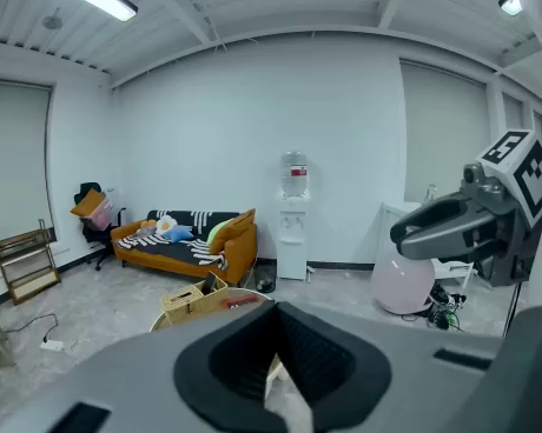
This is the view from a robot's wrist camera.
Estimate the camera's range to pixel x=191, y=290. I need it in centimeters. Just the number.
78.1
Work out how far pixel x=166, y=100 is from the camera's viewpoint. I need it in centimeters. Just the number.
202.1
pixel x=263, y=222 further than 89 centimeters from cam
Yes
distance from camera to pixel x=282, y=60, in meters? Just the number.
1.675
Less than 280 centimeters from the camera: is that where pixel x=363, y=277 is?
Yes
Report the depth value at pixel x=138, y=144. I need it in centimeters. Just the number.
223.8
